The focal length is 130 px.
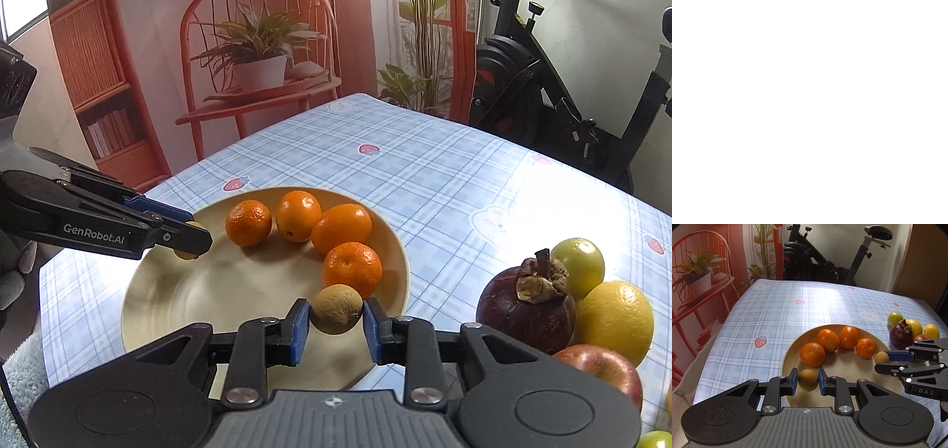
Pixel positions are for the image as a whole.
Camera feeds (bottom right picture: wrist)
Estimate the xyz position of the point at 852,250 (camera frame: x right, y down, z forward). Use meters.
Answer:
(0.429, -0.865, 0.966)

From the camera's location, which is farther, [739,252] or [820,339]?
[739,252]

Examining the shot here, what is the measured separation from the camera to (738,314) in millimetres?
293

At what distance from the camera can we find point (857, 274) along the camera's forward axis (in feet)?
3.661

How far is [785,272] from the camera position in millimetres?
1078

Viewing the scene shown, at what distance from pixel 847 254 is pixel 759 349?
1.257m

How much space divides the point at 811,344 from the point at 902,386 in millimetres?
165

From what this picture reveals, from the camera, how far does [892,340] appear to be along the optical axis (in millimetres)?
235

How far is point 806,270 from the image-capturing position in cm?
101.5

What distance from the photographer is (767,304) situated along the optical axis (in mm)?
324

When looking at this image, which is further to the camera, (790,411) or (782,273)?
(782,273)

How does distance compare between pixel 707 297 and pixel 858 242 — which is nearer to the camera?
pixel 707 297

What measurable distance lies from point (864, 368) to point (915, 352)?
9.6 cm

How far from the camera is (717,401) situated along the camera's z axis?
57 mm

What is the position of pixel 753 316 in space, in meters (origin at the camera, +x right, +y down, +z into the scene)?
(-0.130, -0.059, 0.289)

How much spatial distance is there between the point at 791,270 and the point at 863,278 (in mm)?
724

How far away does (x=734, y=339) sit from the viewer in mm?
240

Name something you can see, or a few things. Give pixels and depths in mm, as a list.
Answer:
- table (778, 321): 280 mm
- beige plate (791, 351): 198 mm
